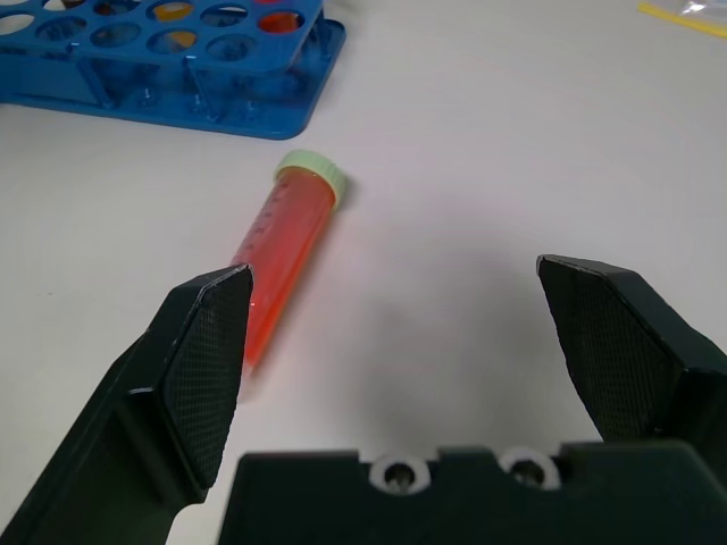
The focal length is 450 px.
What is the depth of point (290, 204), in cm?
20.5
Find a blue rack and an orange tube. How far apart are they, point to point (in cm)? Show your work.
Blue rack: pixel (216, 68), depth ≈ 23.6 cm
Orange tube: pixel (291, 221), depth ≈ 20.1 cm
Offset across the image ≈ 9.6 cm
Depth offset = 23.6 − 20.1 = 3.5 cm
Total distance = √(offset across the image² + depth offset²) = √(9.6² + 3.5²) = 10.2 cm
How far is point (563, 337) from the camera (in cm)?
9.2
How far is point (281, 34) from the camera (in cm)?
25.1
